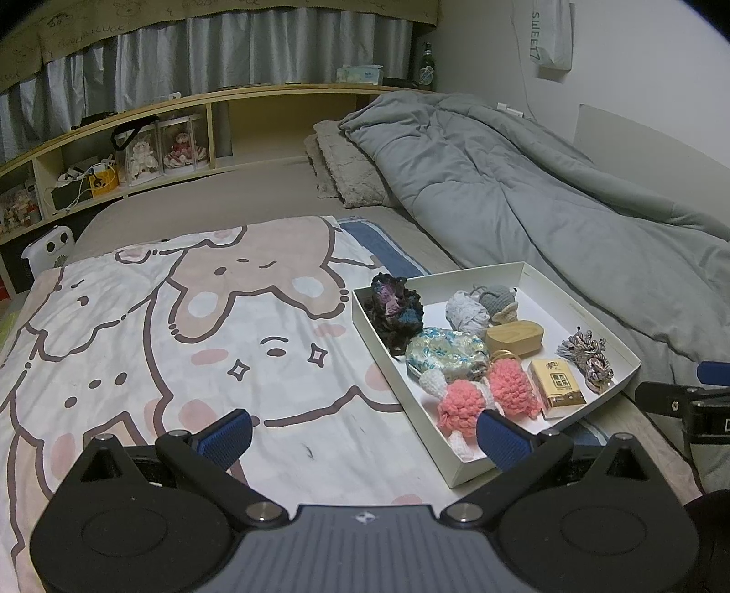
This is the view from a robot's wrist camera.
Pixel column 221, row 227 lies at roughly 72.1 cm from the camera.
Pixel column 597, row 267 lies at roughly 42.9 cm from the camera.
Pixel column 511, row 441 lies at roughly 11.0 cm from the camera.
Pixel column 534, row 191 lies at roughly 58.7 cm from the camera.
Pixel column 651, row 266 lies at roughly 39.1 cm from the camera.
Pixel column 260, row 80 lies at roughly 109.8 cm from the camera.
